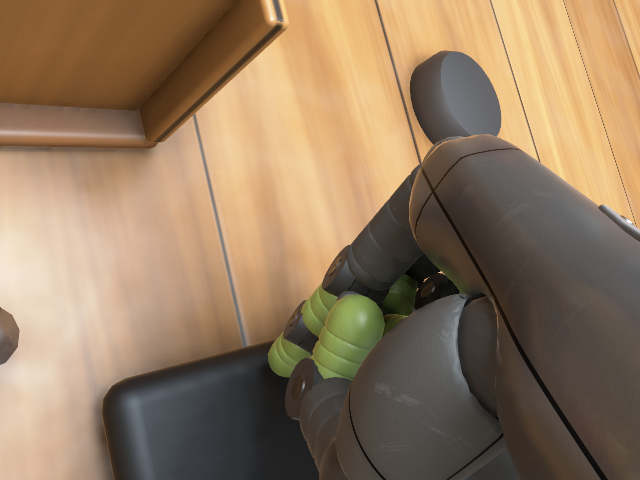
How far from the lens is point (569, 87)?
48.3 cm

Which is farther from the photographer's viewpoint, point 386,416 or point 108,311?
point 108,311

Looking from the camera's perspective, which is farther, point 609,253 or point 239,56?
point 239,56

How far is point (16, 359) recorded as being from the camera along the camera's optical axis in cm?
16.9

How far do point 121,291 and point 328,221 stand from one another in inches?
4.10

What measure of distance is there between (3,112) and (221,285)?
9.4 centimetres

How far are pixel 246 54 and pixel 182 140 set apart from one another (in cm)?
7.6

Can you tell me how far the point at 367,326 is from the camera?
0.490 ft

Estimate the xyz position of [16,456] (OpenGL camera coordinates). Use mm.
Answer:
(-88, -63, -162)

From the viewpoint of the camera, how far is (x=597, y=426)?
7.1cm

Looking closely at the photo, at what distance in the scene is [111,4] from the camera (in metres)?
0.142

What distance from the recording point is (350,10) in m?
0.316

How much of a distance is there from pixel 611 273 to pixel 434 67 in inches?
10.43

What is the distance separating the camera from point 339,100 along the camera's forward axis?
0.291 meters

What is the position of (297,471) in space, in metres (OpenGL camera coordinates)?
(-0.008, -0.082, -0.198)

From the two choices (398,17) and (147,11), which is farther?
(398,17)

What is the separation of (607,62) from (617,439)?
0.586 meters

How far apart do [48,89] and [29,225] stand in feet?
0.143

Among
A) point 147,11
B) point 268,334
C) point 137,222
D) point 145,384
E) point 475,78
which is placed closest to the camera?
point 147,11

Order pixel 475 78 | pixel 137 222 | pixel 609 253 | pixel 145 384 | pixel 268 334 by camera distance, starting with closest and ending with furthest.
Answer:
1. pixel 609 253
2. pixel 145 384
3. pixel 137 222
4. pixel 268 334
5. pixel 475 78

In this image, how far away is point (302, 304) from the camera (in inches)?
7.18

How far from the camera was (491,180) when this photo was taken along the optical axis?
0.114 m

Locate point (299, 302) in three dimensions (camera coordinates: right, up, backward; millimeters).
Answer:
(-9, -27, -241)
